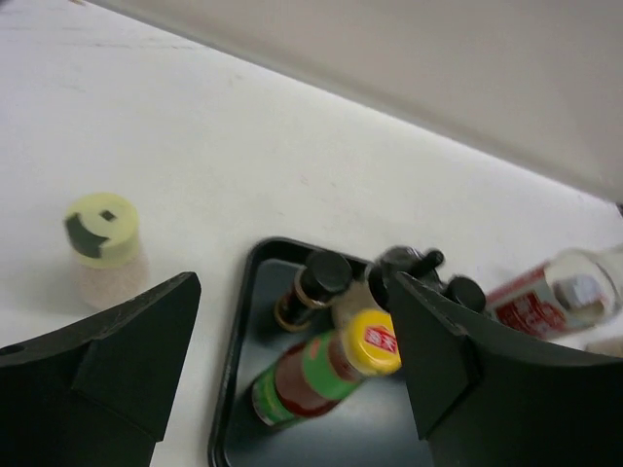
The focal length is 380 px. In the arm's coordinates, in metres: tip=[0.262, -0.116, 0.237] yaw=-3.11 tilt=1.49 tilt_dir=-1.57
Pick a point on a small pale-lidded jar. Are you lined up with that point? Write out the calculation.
Small pale-lidded jar: pixel (102, 219)
Spot straight below the gripper: (201, 399)
Error right in the image: about -0.099 m
Error up in the image: about 0.091 m
Image right, in the arm's axes = (cos(yaw), sin(yaw)) = (cos(-3.11), sin(-3.11)) = (-1.000, -0.032)
Image up, in the arm's axes = (-sin(yaw), cos(yaw)) = (0.032, -1.000)
Move = error right * image right + error up * image up = -0.099 * (-1.000, -0.032) + 0.091 * (0.032, -1.000) = (0.102, -0.088) m
New position = tip + move = (0.262, -0.116) + (0.102, -0.088) = (0.364, -0.204) m
Length of the move = sqrt(0.102^2 + (-0.088)^2) = 0.135 m
Lined up (within 0.02 m)? 0.135 >= 0.02, so no
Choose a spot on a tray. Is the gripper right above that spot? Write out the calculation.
Tray: pixel (368, 432)
Spot straight below the gripper: (201, 399)
Error right in the image: about 0.159 m
Error up in the image: about -0.019 m
Image right, in the arm's axes = (cos(yaw), sin(yaw)) = (cos(-3.11), sin(-3.11)) = (-1.000, -0.032)
Image up, in the arm's axes = (-sin(yaw), cos(yaw)) = (0.032, -1.000)
Move = error right * image right + error up * image up = 0.159 * (-1.000, -0.032) + (-0.019) * (0.032, -1.000) = (-0.160, 0.014) m
New position = tip + move = (0.262, -0.116) + (-0.160, 0.014) = (0.102, -0.102) m
Length of the move = sqrt((-0.160)^2 + 0.014^2) = 0.161 m
Lined up (within 0.02 m)? 0.161 >= 0.02, so no
